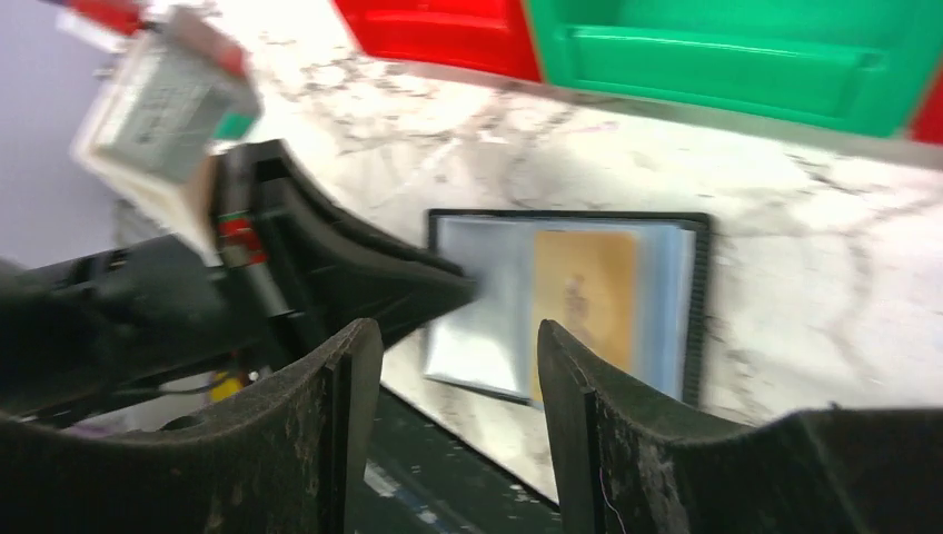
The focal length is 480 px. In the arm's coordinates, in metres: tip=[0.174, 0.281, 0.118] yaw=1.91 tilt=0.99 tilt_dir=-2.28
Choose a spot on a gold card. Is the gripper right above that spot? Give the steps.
Gold card: pixel (584, 260)
Where the gripper would land: (590, 298)
Error right in the image ≈ -0.003 m
Error up in the image ≈ 0.017 m
Image right, in the arm's axes = (cos(yaw), sin(yaw)) = (cos(1.91), sin(1.91)) = (-0.333, 0.943)
Image up, in the arm's axes = (-sin(yaw), cos(yaw)) = (-0.943, -0.333)
Move = error right · image right + error up · image up = -0.003 · (-0.333, 0.943) + 0.017 · (-0.943, -0.333) = (-0.015, -0.008) m
Goal = tip + move = (0.174, 0.281) + (-0.015, -0.008) = (0.159, 0.273) m
Distance to move = √((-0.015)² + (-0.008)²) = 0.017 m
Lined up (within 0.02 m)? 0.017 < 0.02, so yes
